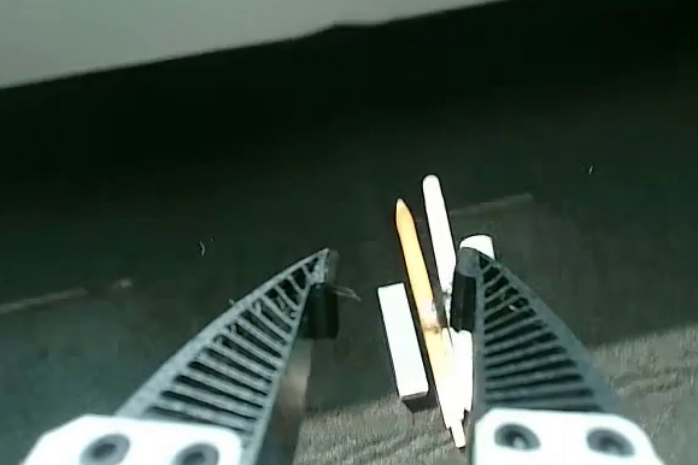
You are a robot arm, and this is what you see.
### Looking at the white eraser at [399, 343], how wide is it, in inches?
Somewhere near 0.7 inches.

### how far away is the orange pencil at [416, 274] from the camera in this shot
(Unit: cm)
Its depth is about 32.0 centimetres.

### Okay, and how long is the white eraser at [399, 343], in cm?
6.2 centimetres, roughly.

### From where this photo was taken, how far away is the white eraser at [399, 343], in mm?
I'd estimate 303 millimetres.

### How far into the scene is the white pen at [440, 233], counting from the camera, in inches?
The camera is 13.0 inches from the white pen at [440, 233].

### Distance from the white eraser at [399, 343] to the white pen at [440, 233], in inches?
Approximately 2.7 inches.

